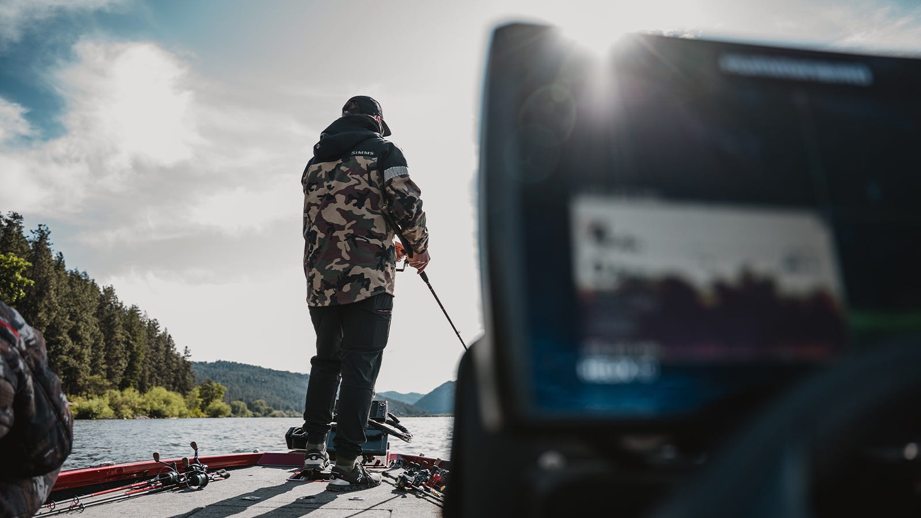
- Which one's further back, the fisherman @ <354, 275> or the spot at <835, 63>?
- The fisherman @ <354, 275>, I'd say.
- Which one's further back, the fishing rod @ <145, 487> or the spot at <507, 286>?
- The fishing rod @ <145, 487>, I'd say.
- What depth does the camera see the spot at <813, 210> at?
- The spot at <813, 210> sits about 815 millimetres away.
- What's the z-distance of the spot at <826, 302> from the camera?
- About 796 millimetres from the camera.
